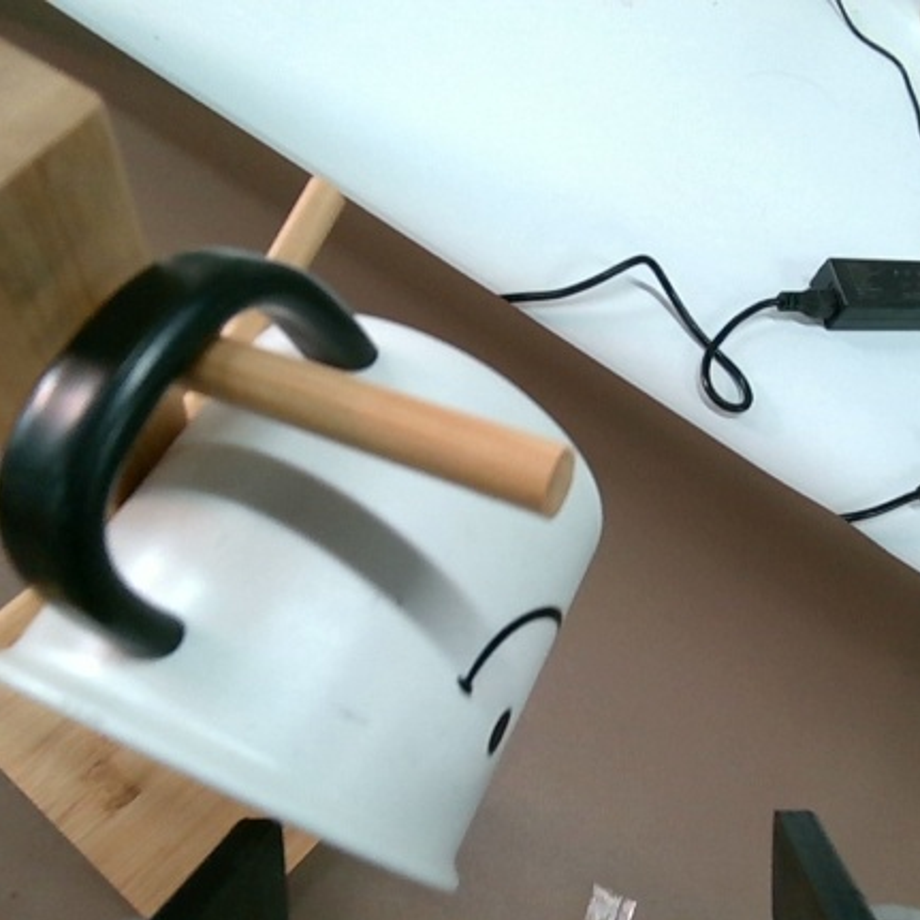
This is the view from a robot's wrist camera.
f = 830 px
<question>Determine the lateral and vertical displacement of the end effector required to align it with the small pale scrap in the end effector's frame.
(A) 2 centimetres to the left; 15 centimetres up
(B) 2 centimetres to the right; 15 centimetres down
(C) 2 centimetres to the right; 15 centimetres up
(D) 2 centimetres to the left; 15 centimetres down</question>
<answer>B</answer>
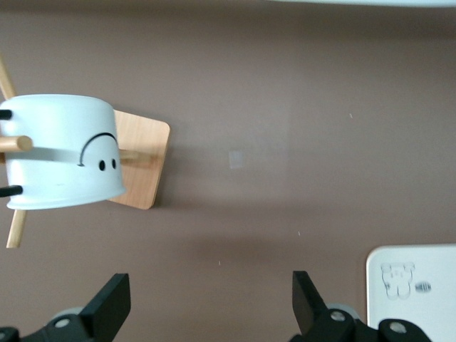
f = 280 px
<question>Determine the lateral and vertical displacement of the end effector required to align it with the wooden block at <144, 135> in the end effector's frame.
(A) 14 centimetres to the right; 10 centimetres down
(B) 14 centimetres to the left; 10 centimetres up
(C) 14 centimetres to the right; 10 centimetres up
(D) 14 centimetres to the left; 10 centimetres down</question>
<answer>B</answer>
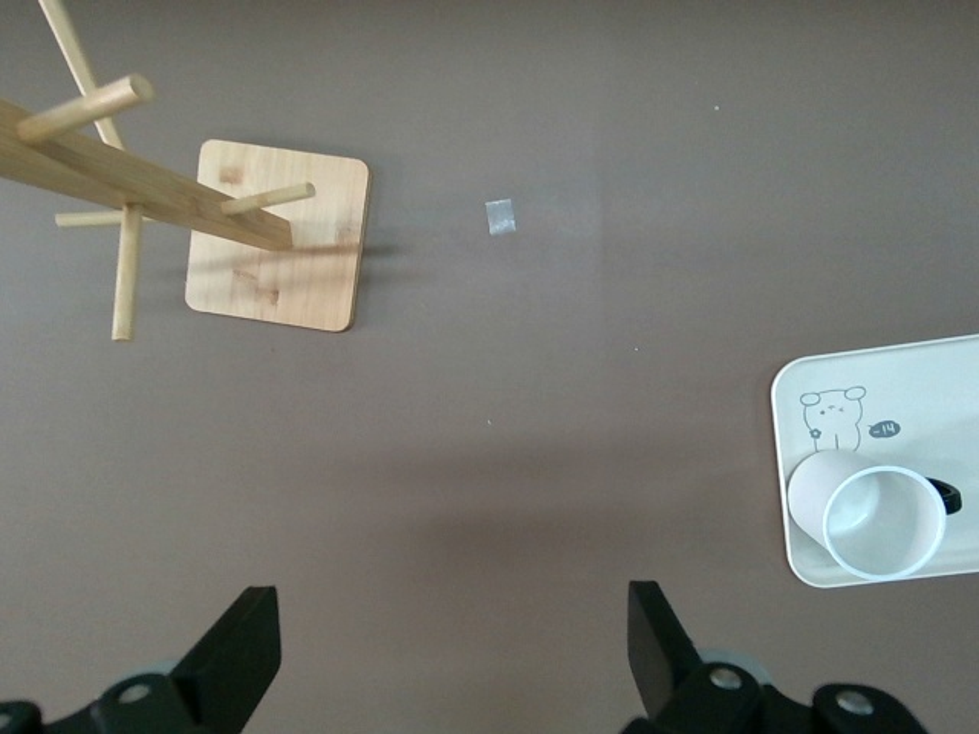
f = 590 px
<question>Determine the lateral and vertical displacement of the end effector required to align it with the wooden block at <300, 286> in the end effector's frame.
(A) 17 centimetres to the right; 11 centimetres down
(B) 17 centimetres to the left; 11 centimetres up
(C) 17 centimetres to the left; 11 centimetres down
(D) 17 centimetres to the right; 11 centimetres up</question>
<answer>B</answer>
